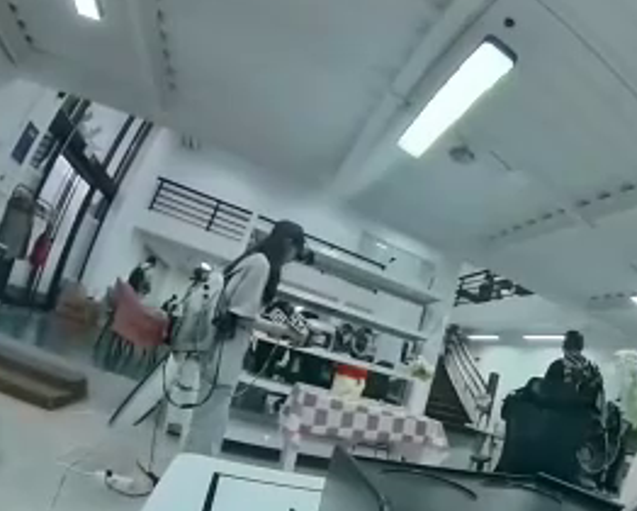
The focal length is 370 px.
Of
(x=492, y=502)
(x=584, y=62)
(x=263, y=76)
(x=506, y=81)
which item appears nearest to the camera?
(x=492, y=502)

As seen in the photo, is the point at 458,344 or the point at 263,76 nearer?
the point at 263,76

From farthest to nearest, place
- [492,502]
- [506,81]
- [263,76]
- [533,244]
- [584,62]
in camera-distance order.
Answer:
[533,244] > [263,76] > [506,81] > [584,62] > [492,502]

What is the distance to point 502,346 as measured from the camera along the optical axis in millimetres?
4813

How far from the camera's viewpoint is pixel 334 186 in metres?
4.340

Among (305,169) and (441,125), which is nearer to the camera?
(441,125)

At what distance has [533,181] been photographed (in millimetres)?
2898

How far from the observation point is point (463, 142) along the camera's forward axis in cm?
293.8

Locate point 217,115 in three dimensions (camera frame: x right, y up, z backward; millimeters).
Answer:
(-1073, 1417, -4058)

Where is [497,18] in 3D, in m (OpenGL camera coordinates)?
(0.849, 1.392, -1.820)

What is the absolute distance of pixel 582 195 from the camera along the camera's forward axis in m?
2.734

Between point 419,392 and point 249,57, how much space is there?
11.212 feet

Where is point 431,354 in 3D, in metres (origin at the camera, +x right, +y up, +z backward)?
(1.171, -1.054, -3.779)

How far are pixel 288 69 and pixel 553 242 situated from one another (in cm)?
313.4

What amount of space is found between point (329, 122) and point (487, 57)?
1.913m

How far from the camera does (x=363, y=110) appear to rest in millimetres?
3092

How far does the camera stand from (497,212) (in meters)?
3.691

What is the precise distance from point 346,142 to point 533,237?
6.994 ft

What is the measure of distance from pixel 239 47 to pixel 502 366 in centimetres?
482.1

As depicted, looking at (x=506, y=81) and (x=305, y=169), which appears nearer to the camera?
(x=506, y=81)

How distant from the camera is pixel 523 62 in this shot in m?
1.973

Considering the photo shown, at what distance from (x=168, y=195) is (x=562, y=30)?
8084mm

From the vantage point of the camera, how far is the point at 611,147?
210.4cm
